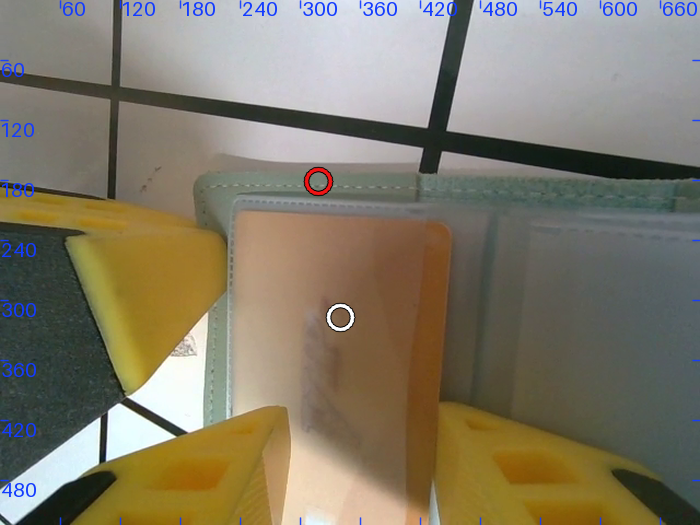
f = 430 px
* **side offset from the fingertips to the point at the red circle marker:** 1 centimeter to the left.
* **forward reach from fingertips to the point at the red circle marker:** 3 centimeters.
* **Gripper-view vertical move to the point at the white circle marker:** Up.
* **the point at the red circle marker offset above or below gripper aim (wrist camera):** 5 centimeters up.
